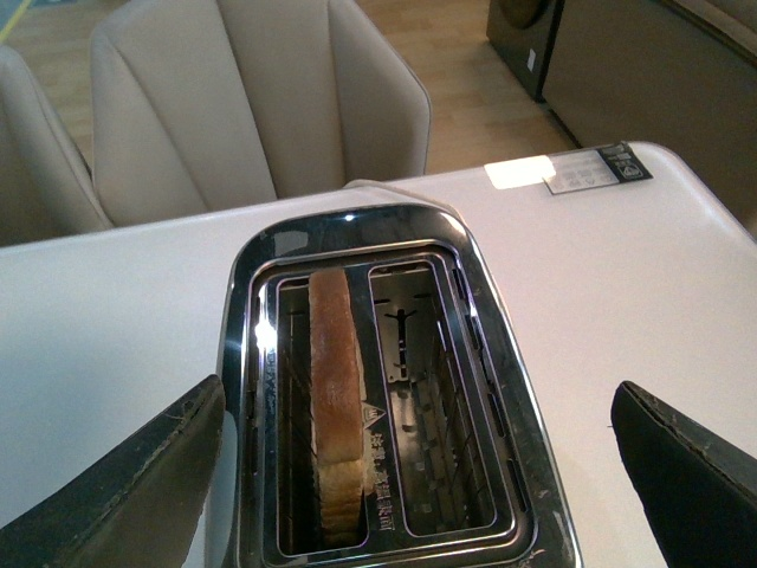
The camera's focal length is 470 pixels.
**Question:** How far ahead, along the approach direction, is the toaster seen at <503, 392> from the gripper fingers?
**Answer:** Roughly 0.091 m ahead of the tips.

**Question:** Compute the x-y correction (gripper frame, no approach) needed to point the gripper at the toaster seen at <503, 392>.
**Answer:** The gripper should go 0.050 m to the right and 0.083 m down.

